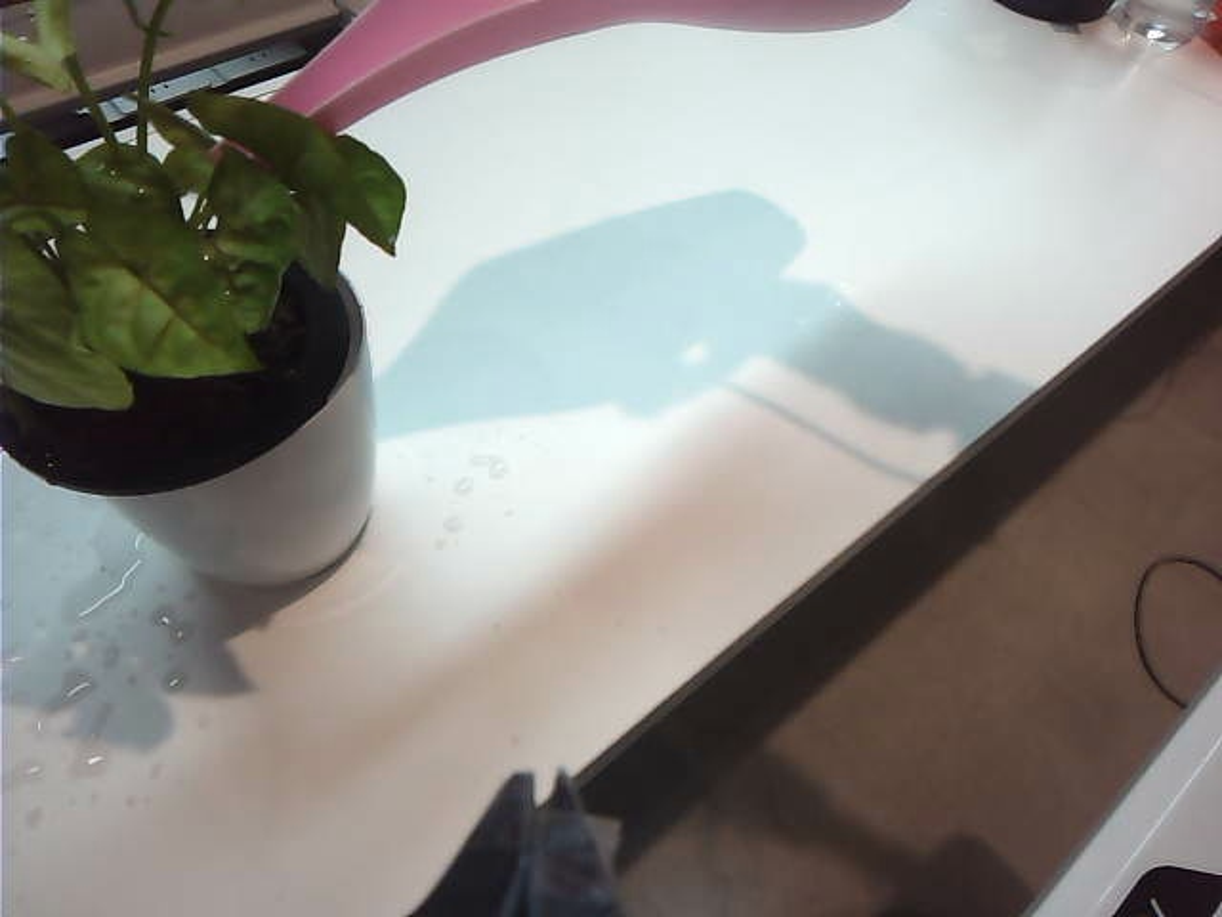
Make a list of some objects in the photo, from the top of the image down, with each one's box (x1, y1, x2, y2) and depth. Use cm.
- potted green plant: [0, 0, 407, 583], 23.7 cm
- black round object: [0, 266, 351, 495], 31.4 cm

